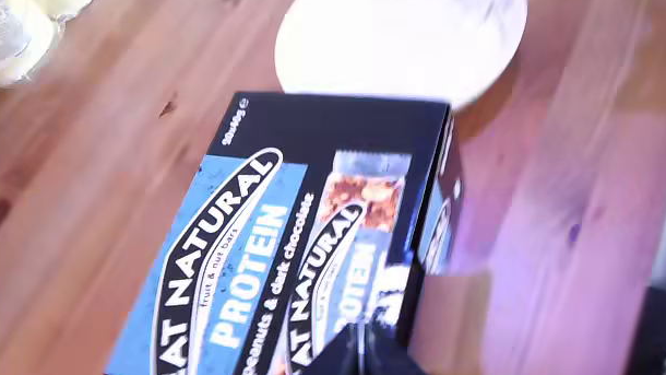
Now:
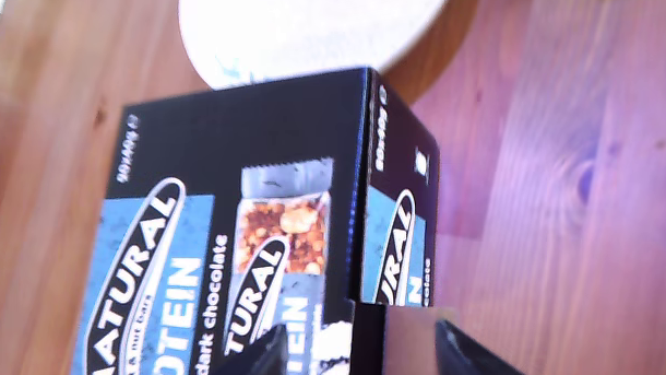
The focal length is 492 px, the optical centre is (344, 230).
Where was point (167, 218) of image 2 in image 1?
[263, 176]
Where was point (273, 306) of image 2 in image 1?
[346, 249]
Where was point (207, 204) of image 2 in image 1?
[301, 171]
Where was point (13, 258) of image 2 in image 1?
[49, 207]
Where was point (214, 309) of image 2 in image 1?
[294, 246]
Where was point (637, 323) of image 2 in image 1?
[599, 338]
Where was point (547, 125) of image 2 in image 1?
[551, 187]
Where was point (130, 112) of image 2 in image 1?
[243, 96]
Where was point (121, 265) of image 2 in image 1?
[214, 204]
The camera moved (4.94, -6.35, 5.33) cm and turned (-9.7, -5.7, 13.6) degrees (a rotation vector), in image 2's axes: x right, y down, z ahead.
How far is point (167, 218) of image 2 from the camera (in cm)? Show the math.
Same point in image 1: (263, 176)
Lens distortion: small
Corrected for the turn = (263, 176) rotated by (9.7, 5.7, -13.6) degrees = (290, 107)
Shift in x = 290 - 167 = 123 px
Pixels from centre = 290 - 344 = -54 px
Depth = (focal length × move right - pixels from centre × move ahead) / shift = (492 × 4.94 - (-54) × 5.33) / 123 = (2430.48 - (-287.82)) / 123 = 2718.3 / 123 = 22.1 cm
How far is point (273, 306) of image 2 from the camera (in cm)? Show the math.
Same point in image 1: (346, 249)
Lens distortion: small
Corrected for the turn = (346, 249) rotated by (9.7, 5.7, -13.6) degrees = (390, 159)
Shift in y = 159 - 306 = -147 px
Pixels from centre = 159 - 230 = -71 px
Depth = (focal length × move down - pixels from centre × move ahead) / shift = (492 × (-6.35) - (-71) × 5.33) / (-147) = (-3124.2 - (-378.43)) / (-147) = -2745.77 / (-147) = 18.7 cm
